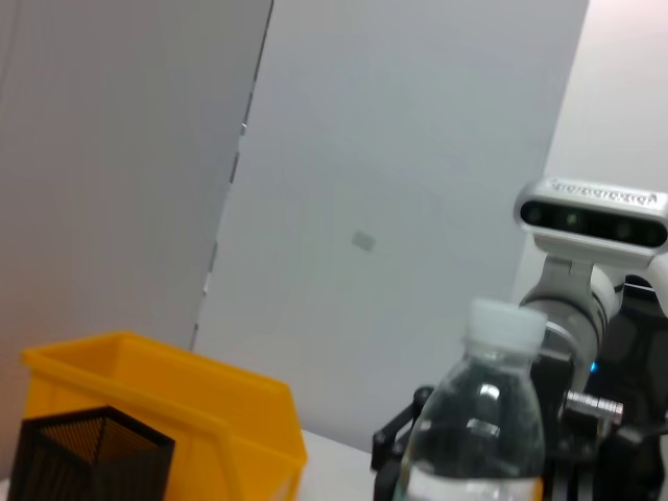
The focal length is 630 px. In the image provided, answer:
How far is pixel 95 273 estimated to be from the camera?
2.124ft

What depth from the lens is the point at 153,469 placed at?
41.7cm

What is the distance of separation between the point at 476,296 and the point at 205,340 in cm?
37.5

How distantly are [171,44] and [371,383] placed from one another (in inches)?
19.18

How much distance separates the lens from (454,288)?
0.828m

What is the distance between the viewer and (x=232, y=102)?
32.33 inches

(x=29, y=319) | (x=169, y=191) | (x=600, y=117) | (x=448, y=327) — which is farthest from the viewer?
(x=600, y=117)

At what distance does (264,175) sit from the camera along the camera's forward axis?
0.863 metres

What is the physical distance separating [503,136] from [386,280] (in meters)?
0.236

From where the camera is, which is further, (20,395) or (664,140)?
(664,140)

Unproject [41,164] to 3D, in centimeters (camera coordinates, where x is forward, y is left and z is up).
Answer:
(54.3, 24.2, 7.5)

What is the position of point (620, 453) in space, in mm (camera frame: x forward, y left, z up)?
(1616, -738, -505)

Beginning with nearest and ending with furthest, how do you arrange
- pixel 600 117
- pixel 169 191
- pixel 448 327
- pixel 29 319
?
pixel 29 319 < pixel 169 191 < pixel 448 327 < pixel 600 117

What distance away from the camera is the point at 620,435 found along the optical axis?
5.306ft

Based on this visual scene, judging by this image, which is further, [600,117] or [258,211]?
[600,117]

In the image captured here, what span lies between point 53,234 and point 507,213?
532mm

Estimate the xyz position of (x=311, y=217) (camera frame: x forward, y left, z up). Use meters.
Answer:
(0.855, 0.021, 0.048)

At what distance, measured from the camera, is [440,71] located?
2.677 ft

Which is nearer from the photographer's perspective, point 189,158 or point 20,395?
point 20,395

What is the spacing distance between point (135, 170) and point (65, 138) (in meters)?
0.109

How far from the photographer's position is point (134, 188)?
672mm

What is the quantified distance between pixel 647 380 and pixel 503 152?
5.011 ft

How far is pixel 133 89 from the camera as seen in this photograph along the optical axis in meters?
0.631
